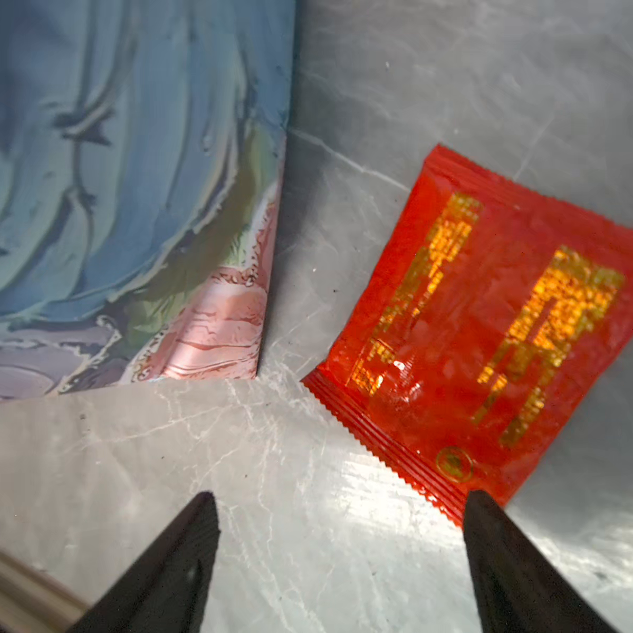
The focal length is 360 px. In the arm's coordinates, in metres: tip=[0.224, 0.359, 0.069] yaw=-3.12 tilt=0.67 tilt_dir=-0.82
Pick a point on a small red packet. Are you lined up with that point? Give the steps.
Small red packet: pixel (511, 293)
Going straight down, the gripper lands at: (387, 455)
Gap right in the picture ≈ 0.041 m
Gap up in the picture ≈ 0.054 m
Picture right, in the arm's axes = (cos(yaw), sin(yaw)) = (cos(-3.12), sin(-3.12)) = (-1.000, -0.022)
Picture up, in the arm's axes = (-sin(yaw), cos(yaw)) = (0.022, -1.000)
Move = gap right · picture right + gap up · picture up = 0.041 · (-1.000, -0.022) + 0.054 · (0.022, -1.000) = (-0.040, -0.055) m
Target = tip + move = (0.224, 0.359) + (-0.040, -0.055) = (0.184, 0.304) m
Length of the move = √((-0.040)² + (-0.055)²) = 0.068 m
Lined up (within 0.02 m)? 0.068 ≥ 0.02, so no
